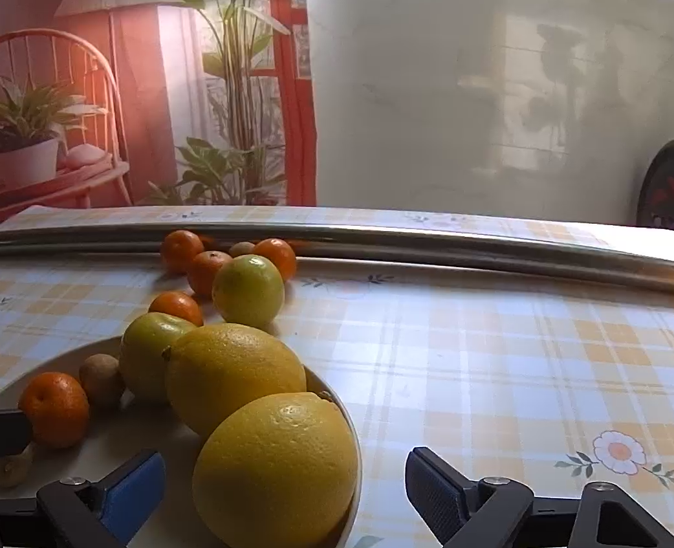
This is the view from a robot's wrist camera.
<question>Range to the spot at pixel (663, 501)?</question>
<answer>Roughly 16.9 centimetres from the viewpoint.</answer>
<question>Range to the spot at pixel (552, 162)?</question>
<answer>Roughly 135.0 centimetres from the viewpoint.</answer>
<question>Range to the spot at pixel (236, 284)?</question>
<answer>Roughly 28.9 centimetres from the viewpoint.</answer>
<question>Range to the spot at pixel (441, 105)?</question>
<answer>Roughly 133.6 centimetres from the viewpoint.</answer>
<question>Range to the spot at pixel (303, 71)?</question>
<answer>Roughly 115.2 centimetres from the viewpoint.</answer>
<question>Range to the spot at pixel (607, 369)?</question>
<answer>Roughly 26.1 centimetres from the viewpoint.</answer>
